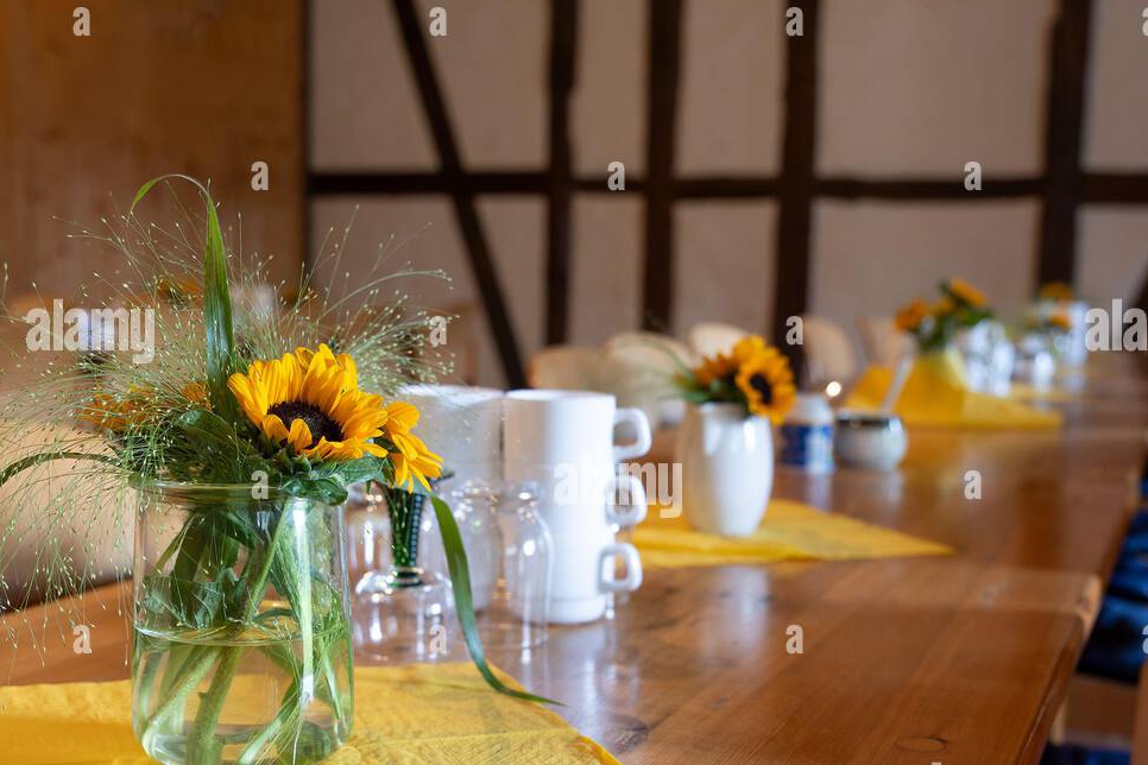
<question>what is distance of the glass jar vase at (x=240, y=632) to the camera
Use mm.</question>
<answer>1054 millimetres</answer>
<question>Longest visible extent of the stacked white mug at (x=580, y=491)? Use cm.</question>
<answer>14.7 centimetres</answer>
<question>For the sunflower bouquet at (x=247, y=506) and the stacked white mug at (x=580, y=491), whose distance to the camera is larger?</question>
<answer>The stacked white mug</answer>
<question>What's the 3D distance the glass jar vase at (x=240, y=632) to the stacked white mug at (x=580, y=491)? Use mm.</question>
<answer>406 millimetres</answer>
